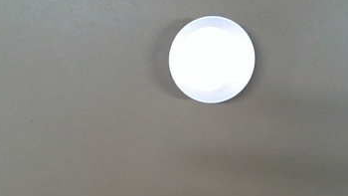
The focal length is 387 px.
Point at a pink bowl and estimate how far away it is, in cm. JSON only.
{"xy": [213, 60], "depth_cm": 56.5}
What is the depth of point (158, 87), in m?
0.592
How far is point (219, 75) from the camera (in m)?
0.570
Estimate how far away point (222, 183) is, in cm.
61.9
